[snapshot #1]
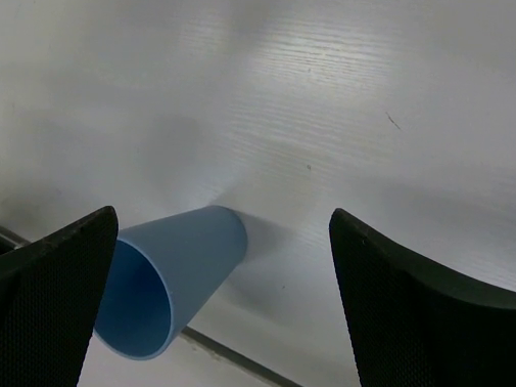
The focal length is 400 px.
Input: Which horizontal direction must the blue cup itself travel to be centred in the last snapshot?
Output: right
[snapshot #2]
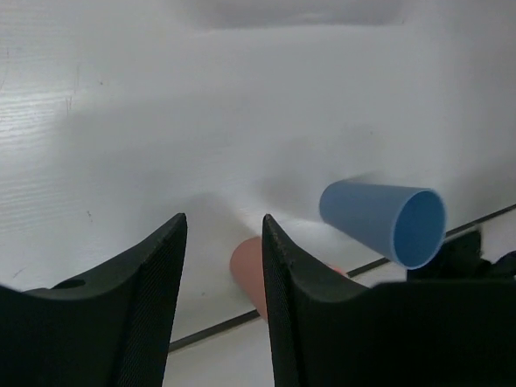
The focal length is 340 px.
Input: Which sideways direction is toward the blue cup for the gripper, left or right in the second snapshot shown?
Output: right
